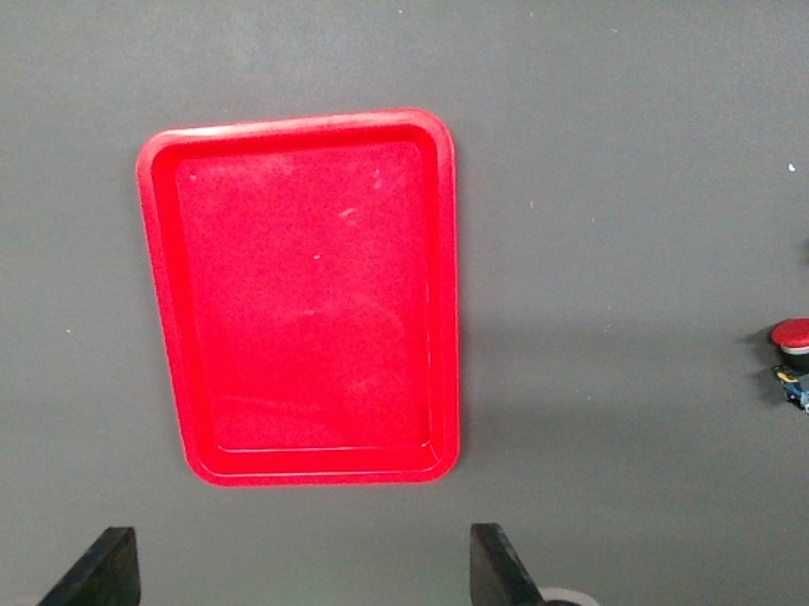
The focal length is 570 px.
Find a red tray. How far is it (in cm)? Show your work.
Pixel: (302, 233)
Edge pixels: (293, 120), (309, 482)
Size in pixels = √((309 − 293)² + (482 − 120)²) = 362 px
Real size ≈ 33.1 cm
Depth = focal length × real size ÷ size in pixels = 570 × 33.1 ÷ 362 = 52.1 cm
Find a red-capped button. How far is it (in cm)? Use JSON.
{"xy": [781, 336], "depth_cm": 48.7}
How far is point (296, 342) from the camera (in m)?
0.541
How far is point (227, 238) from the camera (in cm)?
51.6
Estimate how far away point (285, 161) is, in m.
0.492
